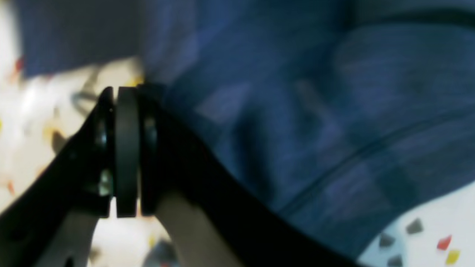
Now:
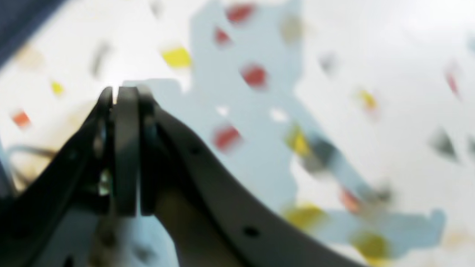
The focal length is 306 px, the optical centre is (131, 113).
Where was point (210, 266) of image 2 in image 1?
on the gripper
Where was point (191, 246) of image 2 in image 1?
on the gripper
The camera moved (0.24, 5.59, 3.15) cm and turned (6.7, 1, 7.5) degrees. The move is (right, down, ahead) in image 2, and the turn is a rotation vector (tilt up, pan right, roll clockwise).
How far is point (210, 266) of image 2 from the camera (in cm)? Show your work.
Same point in image 1: it moves with the camera, so can't triangulate
Depth ≈ 6.4 cm
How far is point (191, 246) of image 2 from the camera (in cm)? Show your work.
Same point in image 1: it moves with the camera, so can't triangulate
Depth ≈ 7.3 cm
